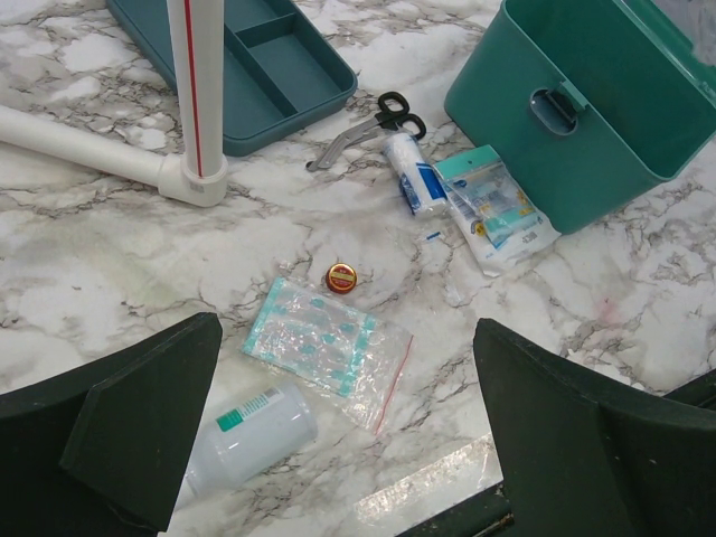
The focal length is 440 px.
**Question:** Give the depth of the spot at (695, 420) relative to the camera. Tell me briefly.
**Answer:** The distance between the lens and the spot at (695, 420) is 0.064 m.

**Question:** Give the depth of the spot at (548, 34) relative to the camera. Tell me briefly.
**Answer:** The distance between the lens and the spot at (548, 34) is 0.499 m.

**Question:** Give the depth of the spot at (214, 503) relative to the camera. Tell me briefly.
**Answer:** The distance between the lens and the spot at (214, 503) is 0.289 m.

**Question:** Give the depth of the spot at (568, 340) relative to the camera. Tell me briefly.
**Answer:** The distance between the lens and the spot at (568, 340) is 0.426 m.

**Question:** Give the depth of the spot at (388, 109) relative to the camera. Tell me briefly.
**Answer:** The distance between the lens and the spot at (388, 109) is 0.456 m.

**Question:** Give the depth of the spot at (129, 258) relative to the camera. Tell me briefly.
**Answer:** The distance between the lens and the spot at (129, 258) is 0.329 m.

